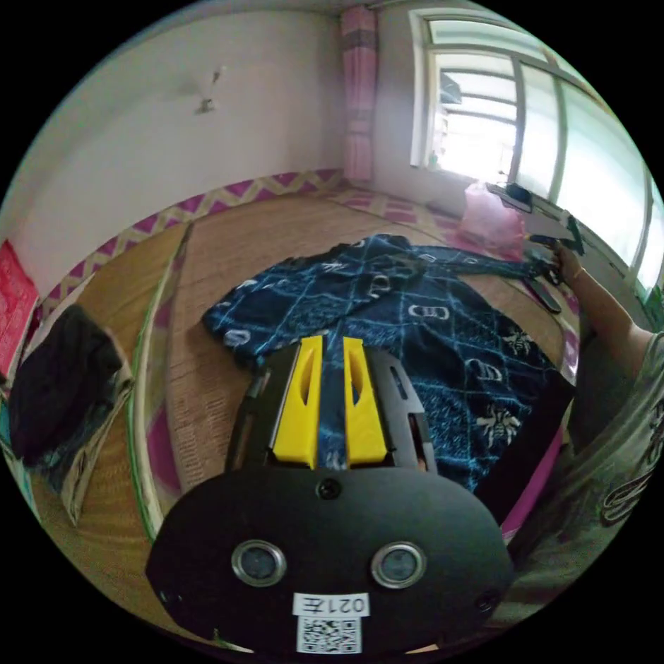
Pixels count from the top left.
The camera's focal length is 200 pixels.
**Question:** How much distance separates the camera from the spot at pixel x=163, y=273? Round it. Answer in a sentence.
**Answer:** Looking through the camera, the spot at pixel x=163, y=273 is about 75 centimetres away.

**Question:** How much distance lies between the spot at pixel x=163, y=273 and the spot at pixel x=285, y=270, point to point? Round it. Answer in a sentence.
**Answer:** distance from the spot at pixel x=163, y=273 to the spot at pixel x=285, y=270 is roughly 70 centimetres

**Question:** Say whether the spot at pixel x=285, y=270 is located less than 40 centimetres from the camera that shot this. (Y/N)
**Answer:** N

